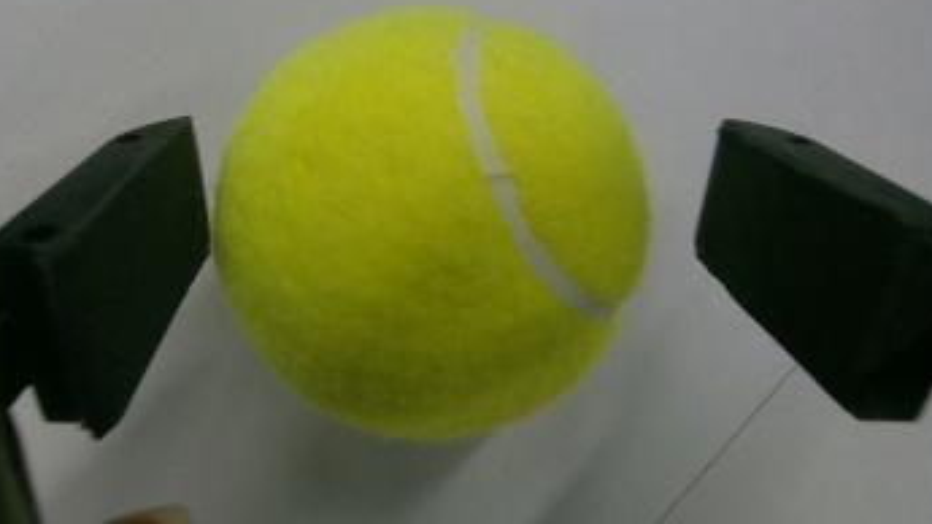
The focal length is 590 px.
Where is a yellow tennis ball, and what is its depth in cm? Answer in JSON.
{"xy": [430, 239], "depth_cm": 6.5}
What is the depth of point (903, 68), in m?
0.153
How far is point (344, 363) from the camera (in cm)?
7.1
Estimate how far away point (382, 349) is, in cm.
6.9
